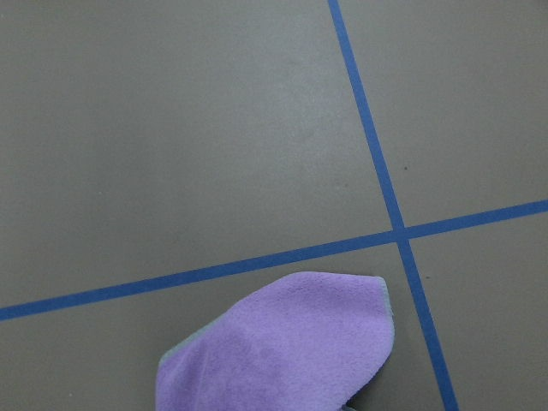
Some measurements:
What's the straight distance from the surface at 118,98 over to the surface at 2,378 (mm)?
My estimate is 255 mm.
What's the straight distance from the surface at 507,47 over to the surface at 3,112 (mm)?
My estimate is 488 mm.
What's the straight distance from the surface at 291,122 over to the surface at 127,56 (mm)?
My estimate is 179 mm.
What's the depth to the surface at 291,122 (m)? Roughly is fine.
It's roughly 0.36 m from the lens.
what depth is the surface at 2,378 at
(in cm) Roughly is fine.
30 cm, roughly.
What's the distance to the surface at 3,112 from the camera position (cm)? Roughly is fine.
About 38 cm from the camera.
